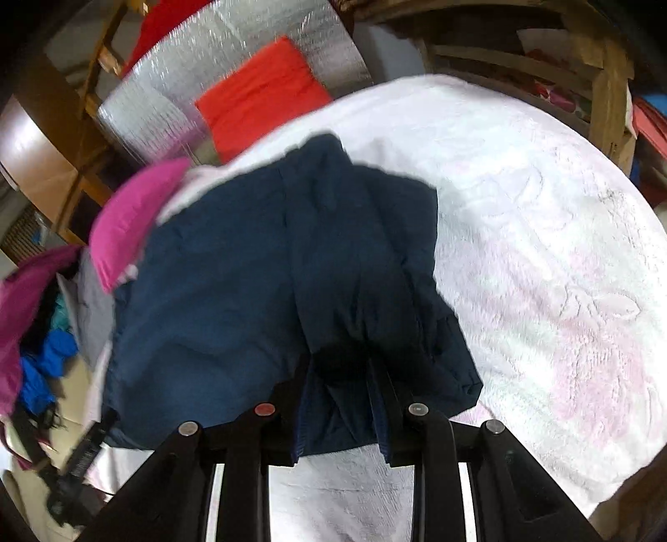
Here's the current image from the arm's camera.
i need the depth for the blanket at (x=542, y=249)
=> 146 millimetres.
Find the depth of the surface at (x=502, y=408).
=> 113 millimetres.
